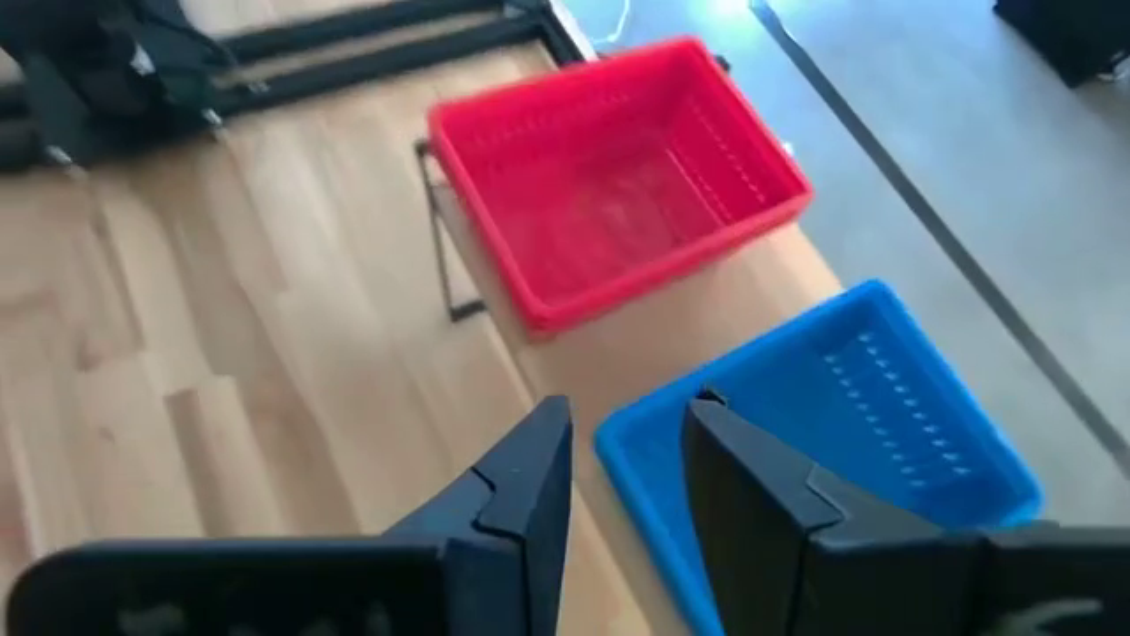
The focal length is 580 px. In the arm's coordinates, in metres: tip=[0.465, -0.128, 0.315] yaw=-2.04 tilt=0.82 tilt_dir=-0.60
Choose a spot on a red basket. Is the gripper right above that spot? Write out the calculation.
Red basket: pixel (608, 177)
Spot straight below the gripper: (524, 545)
Offset right in the picture ≈ 0.034 m
Offset up in the picture ≈ 0.199 m
Picture right, in the arm's axes = (cos(yaw), sin(yaw)) = (cos(-2.04), sin(-2.04)) = (-0.452, -0.892)
Picture up, in the arm's axes = (-sin(yaw), cos(yaw)) = (0.892, -0.452)
Move = offset right * picture right + offset up * picture up = 0.034 * (-0.452, -0.892) + 0.199 * (0.892, -0.452) = (0.162, -0.120) m
Target = tip + move = (0.465, -0.128) + (0.162, -0.120) = (0.627, -0.248) m
Distance to move = sqrt(0.162^2 + (-0.120)^2) = 0.202 m
Lined up (within 0.02 m)? 0.202 >= 0.02, so no
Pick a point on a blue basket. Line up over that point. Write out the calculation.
Blue basket: pixel (830, 440)
Spot straight below the gripper: (524, 545)
Offset right in the picture ≈ 0.146 m
Offset up in the picture ≈ 0.042 m
Picture right, in the arm's axes = (cos(yaw), sin(yaw)) = (cos(-2.04), sin(-2.04)) = (-0.452, -0.892)
Picture up, in the arm's axes = (-sin(yaw), cos(yaw)) = (0.892, -0.452)
Move = offset right * picture right + offset up * picture up = 0.146 * (-0.452, -0.892) + 0.042 * (0.892, -0.452) = (-0.029, -0.149) m
Target = tip + move = (0.465, -0.128) + (-0.029, -0.149) = (0.436, -0.277) m
Distance to move = sqrt((-0.029)^2 + (-0.149)^2) = 0.152 m
Lined up to begin with (within 0.02 m)? 0.152 >= 0.02, so no
